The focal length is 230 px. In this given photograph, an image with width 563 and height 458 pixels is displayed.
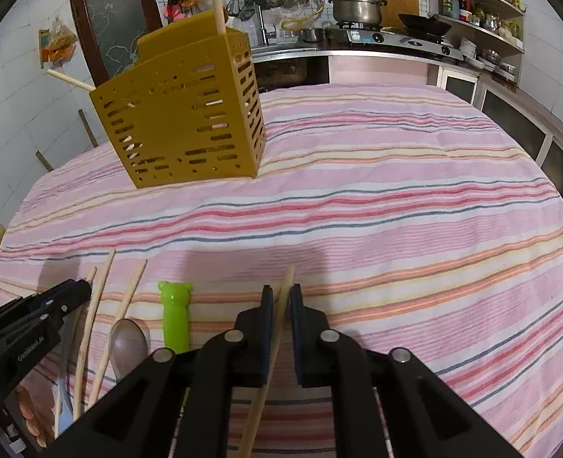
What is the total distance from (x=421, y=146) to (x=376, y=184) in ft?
0.317

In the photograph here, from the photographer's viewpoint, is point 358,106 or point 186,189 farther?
point 358,106

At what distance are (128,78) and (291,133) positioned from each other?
0.182 metres

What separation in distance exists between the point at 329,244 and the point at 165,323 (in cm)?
11.5

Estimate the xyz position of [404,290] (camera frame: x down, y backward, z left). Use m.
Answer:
(0.036, -0.122, -0.073)

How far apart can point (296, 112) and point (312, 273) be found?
0.228 meters

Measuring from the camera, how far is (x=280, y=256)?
150 millimetres

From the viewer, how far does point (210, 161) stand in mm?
204

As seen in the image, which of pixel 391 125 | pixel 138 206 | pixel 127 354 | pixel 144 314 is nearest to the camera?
pixel 127 354

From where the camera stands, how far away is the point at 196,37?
168mm

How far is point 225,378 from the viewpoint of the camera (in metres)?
0.057

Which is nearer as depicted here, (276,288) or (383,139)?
(276,288)

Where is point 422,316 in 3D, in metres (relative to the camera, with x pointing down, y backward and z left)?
(0.050, -0.110, -0.081)

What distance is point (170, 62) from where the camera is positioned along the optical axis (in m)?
0.131

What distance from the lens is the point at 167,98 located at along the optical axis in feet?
0.510

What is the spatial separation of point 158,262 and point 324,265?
4.73 inches

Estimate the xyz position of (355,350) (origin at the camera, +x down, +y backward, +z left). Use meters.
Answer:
(0.041, -0.068, -0.025)

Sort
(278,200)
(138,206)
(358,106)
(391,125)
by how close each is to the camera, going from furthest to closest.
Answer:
(358,106)
(391,125)
(138,206)
(278,200)

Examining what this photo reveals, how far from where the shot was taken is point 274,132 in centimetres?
25.6

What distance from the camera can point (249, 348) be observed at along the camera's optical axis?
74 millimetres

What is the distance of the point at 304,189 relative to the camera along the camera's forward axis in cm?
18.5

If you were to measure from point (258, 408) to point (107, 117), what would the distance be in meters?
0.267

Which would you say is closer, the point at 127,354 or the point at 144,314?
the point at 127,354
